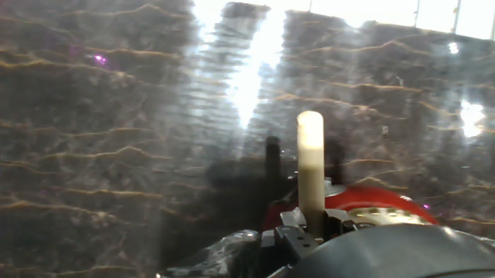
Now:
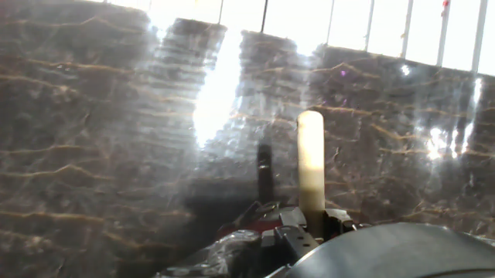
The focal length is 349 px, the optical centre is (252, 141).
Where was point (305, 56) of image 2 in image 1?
[353, 35]
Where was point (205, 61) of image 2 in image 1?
[253, 43]
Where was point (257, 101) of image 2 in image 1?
[304, 81]
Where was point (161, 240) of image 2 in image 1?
[214, 216]
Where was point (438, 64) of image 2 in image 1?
[492, 38]
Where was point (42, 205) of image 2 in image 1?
[105, 183]
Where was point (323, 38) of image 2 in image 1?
[371, 16]
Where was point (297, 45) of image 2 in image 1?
[346, 24]
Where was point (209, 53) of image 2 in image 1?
[256, 35]
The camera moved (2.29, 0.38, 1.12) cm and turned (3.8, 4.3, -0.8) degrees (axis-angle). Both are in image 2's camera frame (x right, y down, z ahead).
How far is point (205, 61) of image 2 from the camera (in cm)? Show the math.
Match in image 1: (253, 43)
Lens distortion: small
With the camera's turn undone = (253, 43) rotated by (-3.8, -4.3, 0.8) degrees = (228, 67)
Shift in x = 228 − 205 = 23 px
Pixels from centre = 228 − 252 = -24 px
Depth = (focal length × move right − pixels from centre × move ahead) ÷ shift = (349 × 2.29 − (-24) × 1.12) ÷ 23 = (799.21 − (-26.88)) ÷ 23 = 826.09 ÷ 23 = 35.9 cm
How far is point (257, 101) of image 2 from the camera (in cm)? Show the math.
Match in image 1: (304, 81)
Lens distortion: small
With the camera's turn undone = (304, 81) rotated by (-3.8, -4.3, 0.8) degrees = (278, 106)
Shift in x = 278 − 257 = 21 px
Pixels from centre = 278 − 252 = 26 px
Depth = (focal length × move right − pixels from centre × move ahead) ÷ shift = (349 × 2.29 − 26 × 1.12) ÷ 21 = (799.21 − 29.12) ÷ 21 = 770.09 ÷ 21 = 36.7 cm
